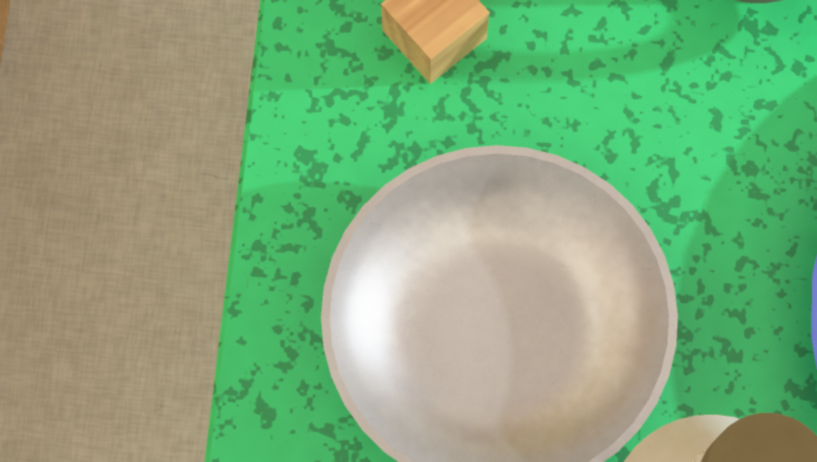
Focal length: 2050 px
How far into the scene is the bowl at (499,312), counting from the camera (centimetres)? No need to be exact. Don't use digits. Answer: seventy-three centimetres
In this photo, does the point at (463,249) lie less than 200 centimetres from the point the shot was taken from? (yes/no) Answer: yes
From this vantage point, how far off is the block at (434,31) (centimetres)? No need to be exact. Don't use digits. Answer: seventy-three centimetres
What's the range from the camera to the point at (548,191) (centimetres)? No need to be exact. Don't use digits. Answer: seventy-three centimetres
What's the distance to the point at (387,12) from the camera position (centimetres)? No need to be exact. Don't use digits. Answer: seventy-three centimetres
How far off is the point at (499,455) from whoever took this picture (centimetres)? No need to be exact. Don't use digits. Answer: seventy-one centimetres
